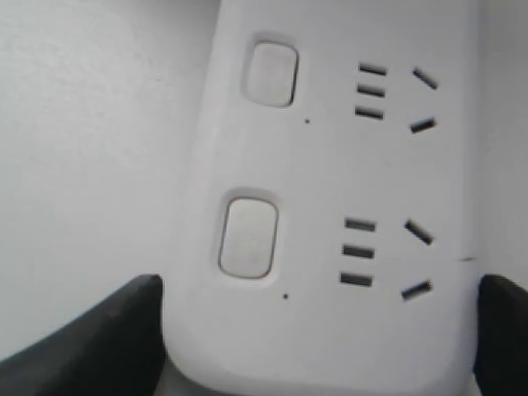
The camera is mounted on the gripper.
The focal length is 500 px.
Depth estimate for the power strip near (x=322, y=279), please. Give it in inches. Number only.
4.4
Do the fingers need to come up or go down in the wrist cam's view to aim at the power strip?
up
